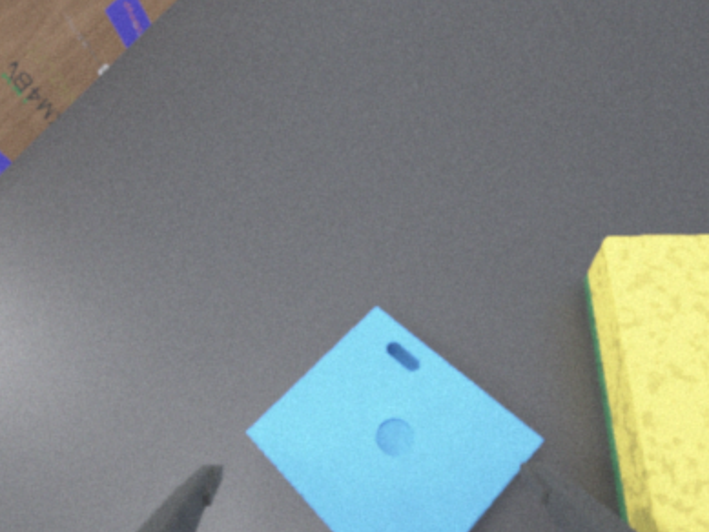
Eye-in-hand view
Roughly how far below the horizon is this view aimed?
55 deg
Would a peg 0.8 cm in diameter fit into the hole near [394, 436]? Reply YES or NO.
YES
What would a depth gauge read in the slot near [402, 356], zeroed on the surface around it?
1.2 cm
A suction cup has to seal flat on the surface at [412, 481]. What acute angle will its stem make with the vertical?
0 deg
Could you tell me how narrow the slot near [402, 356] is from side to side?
0.6 cm
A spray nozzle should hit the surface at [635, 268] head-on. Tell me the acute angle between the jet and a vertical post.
0 deg
